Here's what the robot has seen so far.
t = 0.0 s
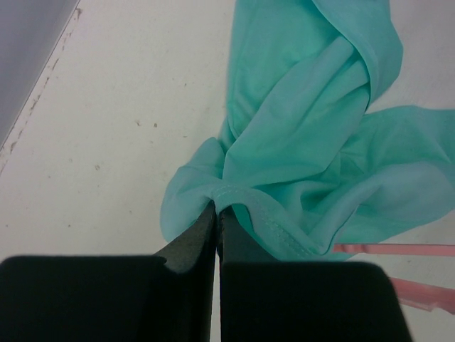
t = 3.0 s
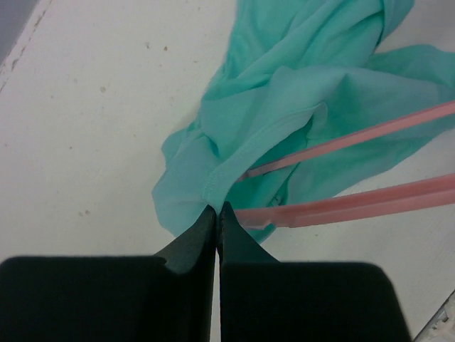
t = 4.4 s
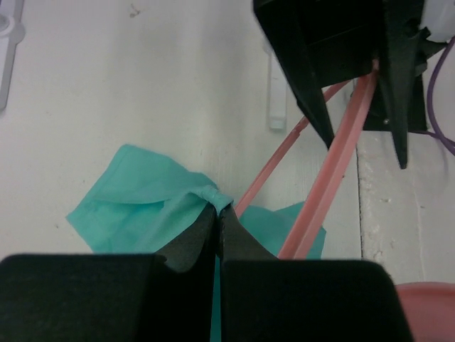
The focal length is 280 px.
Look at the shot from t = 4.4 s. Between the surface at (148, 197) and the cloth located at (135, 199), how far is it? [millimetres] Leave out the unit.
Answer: 24
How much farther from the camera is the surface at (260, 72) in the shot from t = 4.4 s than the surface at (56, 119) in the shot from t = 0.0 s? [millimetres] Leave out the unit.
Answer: 112
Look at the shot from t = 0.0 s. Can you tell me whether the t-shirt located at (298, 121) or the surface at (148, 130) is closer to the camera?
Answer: t-shirt located at (298, 121)
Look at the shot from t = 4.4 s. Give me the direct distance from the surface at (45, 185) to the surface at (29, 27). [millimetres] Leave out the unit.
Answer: 355
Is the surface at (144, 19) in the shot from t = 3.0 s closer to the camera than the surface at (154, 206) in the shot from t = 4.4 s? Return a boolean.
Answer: True
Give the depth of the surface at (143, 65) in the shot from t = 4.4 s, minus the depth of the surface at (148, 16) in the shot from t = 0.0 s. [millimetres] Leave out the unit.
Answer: 149
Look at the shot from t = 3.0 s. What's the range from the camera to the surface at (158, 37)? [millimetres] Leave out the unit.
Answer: 390
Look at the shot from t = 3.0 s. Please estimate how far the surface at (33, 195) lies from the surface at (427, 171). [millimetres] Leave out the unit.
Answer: 558
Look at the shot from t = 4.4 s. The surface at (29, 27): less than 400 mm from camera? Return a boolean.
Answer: False
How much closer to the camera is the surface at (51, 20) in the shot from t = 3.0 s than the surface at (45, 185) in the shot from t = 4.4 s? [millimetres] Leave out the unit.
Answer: 91
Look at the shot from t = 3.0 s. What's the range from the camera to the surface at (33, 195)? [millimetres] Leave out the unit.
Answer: 420
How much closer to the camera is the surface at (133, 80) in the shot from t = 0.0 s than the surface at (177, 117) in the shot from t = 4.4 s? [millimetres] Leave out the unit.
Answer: 116
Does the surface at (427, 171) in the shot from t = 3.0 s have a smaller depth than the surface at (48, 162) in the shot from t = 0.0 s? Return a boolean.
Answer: True
